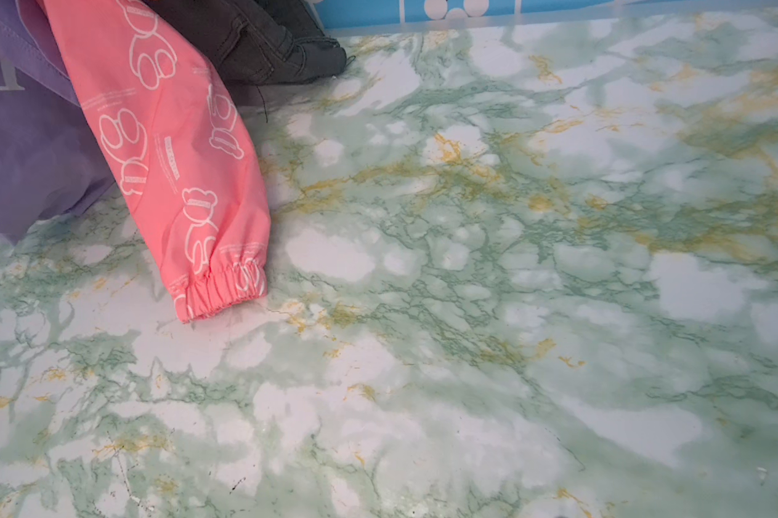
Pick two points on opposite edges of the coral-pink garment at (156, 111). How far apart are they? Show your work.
True span ≈ 10.0 cm
Endpoints: (98, 138), (221, 82)
Apparent span = √((221 - 98)² + (138 - 82)²) = 135 px
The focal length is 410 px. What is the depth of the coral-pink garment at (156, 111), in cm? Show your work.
Distance = focal length · true span / apparent span = 410 · 10.0 / 135 = 30.4 cm
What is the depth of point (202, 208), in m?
0.312
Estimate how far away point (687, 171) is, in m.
0.268
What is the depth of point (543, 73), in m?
0.336
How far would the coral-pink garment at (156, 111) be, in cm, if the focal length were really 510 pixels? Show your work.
Distance = focal length · true span / apparent span = 510 · 10.0 / 135 = 37.8 cm
